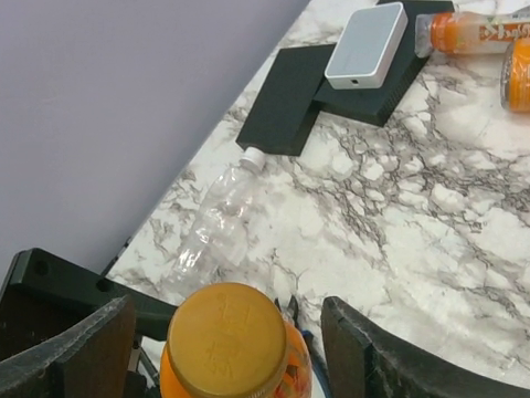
Input: In pixel coordinates with the origin at the top-left and y increasing downward, which has the smaller y value: the orange bottle at [235, 363] or the stray bottle at [213, 247]?
Output: The stray bottle
Input: Suppose scene points in front of the lens get negative z values. Which object's z is the maximum of the two, the stray bottle at [213, 247] or the orange bottle at [235, 363]?
Output: The orange bottle
Input: Viewed upside down, would the stray bottle at [213, 247] look lower in the photo than the orange bottle at [235, 363]?
Output: Yes
